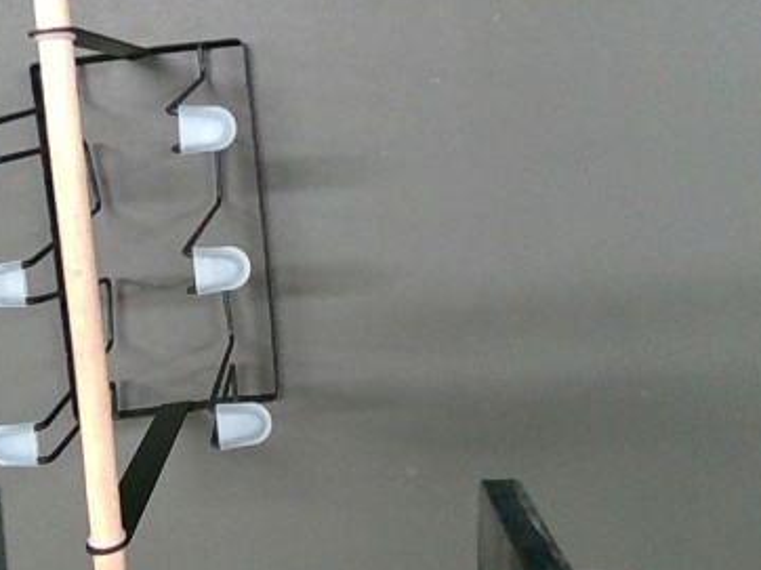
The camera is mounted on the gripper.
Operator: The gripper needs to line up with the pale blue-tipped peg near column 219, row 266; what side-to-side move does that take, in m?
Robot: left 0.023 metres
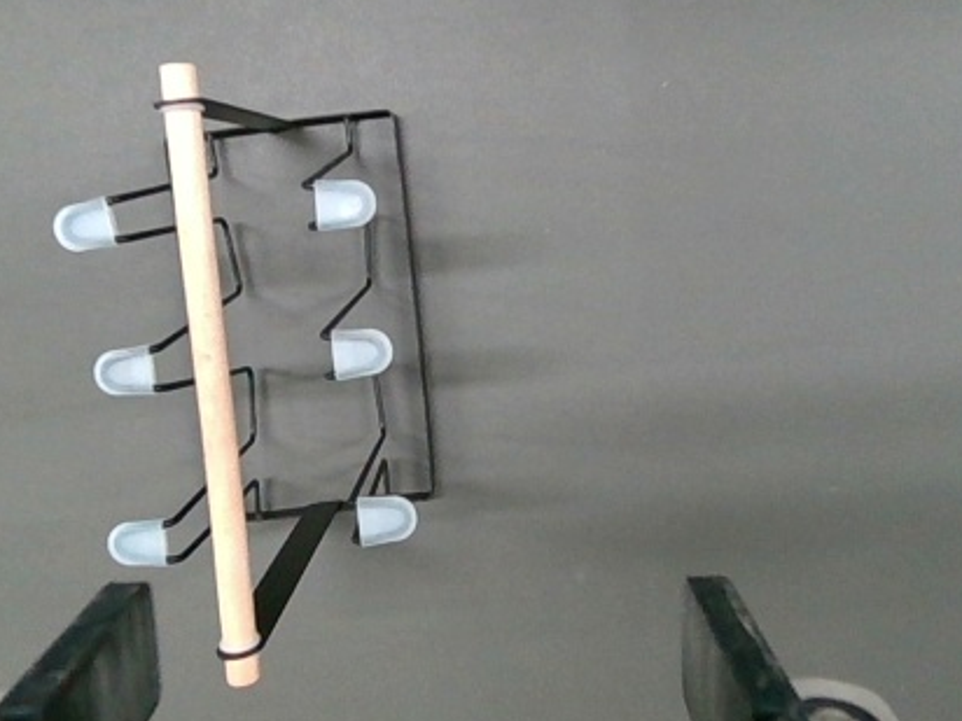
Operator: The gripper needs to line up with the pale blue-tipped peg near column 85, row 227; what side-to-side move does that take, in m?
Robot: left 0.151 metres
